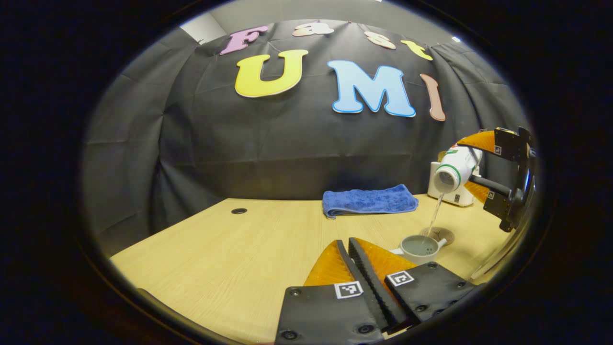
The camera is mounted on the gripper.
- Using depth, how far is pixel (297,238) from pixel (350,98)?
- 60.4 cm.
- I want the depth gap: how far behind pixel (297,238) is pixel (373,135)?
- 23.3 cm.
- Which is the far one, pixel (196,215) or pixel (350,98)?
- Pixel (350,98).
- distance from pixel (266,276) to pixel (262,114)?
- 60.8 cm.
- Give me the range from the camera to pixel (262,114).
- 56.1 cm.
- If you measured straight from pixel (196,215) to pixel (373,135) with a ruler, what would you get?
- 75.9 cm.
- how far away is pixel (195,204) from the camera in this shot
- 63.4 cm.
- If I'm looking through this camera, how far away is pixel (266,276)?
- 18.5 cm.
